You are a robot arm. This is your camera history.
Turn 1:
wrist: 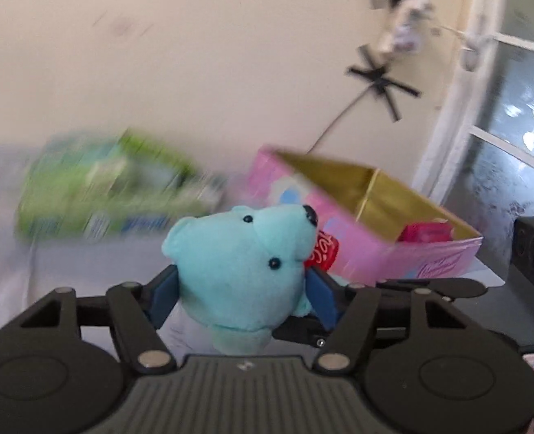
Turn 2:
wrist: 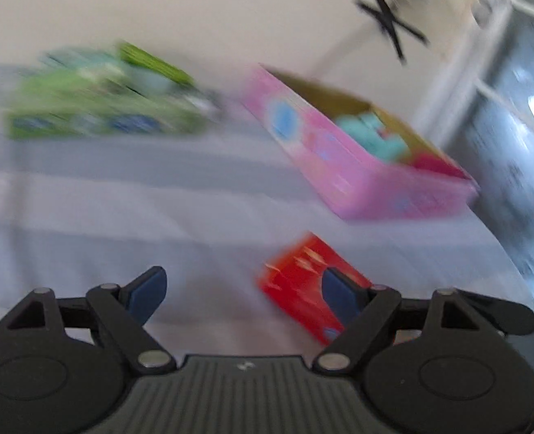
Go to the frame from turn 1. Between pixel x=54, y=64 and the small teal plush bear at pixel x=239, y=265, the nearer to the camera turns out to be the small teal plush bear at pixel x=239, y=265.
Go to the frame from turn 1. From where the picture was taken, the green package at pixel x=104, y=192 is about 26.8 cm away.
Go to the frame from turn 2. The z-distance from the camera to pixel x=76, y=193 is 18.5 cm.
